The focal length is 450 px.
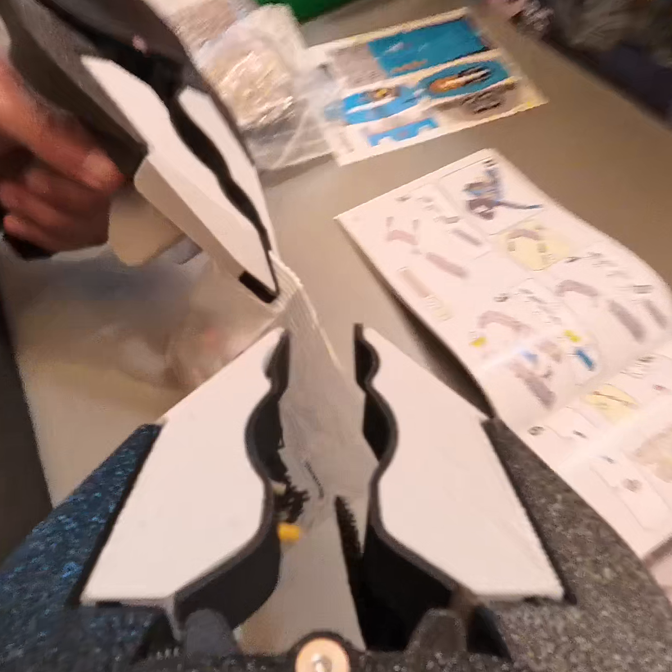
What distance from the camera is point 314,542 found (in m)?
0.214

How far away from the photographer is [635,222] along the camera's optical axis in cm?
31.4

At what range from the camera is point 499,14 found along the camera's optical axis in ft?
1.388

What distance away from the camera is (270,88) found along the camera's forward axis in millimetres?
305

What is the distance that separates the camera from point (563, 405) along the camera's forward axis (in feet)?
0.808

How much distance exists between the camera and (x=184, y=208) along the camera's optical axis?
17.0cm

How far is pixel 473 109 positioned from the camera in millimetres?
367

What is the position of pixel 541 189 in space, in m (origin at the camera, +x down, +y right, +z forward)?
(-0.098, 0.142, 0.328)

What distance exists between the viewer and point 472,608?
0.194ft

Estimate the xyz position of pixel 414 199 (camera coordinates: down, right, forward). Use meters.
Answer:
(-0.089, 0.053, 0.318)

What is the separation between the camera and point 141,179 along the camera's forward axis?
16.8 centimetres
